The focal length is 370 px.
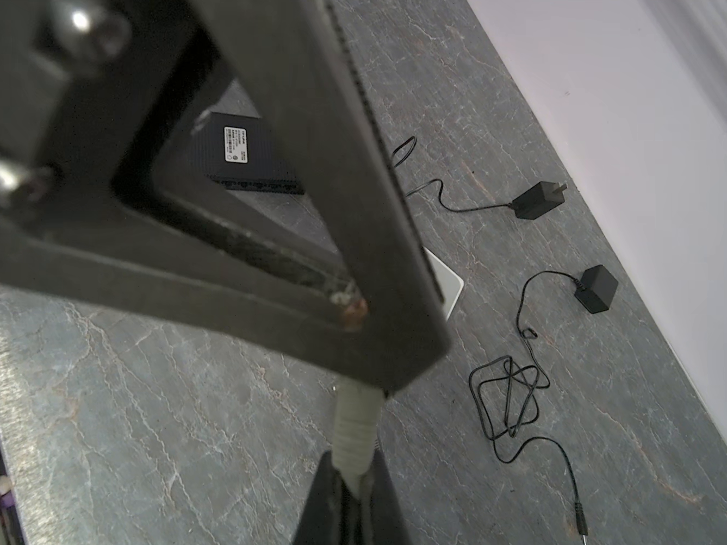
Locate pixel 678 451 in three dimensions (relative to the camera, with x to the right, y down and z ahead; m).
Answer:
(0.396, 0.211, 0.487)

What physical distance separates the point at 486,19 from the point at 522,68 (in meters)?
0.103

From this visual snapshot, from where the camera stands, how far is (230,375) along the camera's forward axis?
30.4 centimetres

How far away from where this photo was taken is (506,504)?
37.0cm

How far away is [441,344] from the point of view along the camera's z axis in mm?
64

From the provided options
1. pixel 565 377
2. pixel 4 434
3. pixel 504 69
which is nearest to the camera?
pixel 4 434

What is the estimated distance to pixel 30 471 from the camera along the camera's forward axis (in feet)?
0.782

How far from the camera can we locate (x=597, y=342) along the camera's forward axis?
489 millimetres

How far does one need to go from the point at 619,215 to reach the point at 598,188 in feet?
0.159

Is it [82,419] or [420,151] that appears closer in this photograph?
[82,419]

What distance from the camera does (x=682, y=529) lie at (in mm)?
449

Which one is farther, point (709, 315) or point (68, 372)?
point (709, 315)

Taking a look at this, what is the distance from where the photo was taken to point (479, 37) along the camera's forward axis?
23.54 inches

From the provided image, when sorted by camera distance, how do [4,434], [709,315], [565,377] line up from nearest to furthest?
[4,434] < [565,377] < [709,315]

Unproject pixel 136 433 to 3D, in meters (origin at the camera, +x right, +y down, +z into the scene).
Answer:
(-0.169, 0.112, 0.267)

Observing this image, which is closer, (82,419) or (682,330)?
(82,419)

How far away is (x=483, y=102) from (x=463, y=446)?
0.444 metres

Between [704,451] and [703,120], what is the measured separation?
1.308 ft

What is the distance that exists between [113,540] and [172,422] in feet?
0.243

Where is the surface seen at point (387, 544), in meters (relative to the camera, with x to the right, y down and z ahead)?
(0.004, 0.044, 0.065)

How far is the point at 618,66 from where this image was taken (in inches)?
20.15

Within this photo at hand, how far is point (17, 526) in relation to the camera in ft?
0.761

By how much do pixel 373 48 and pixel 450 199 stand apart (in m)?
0.224
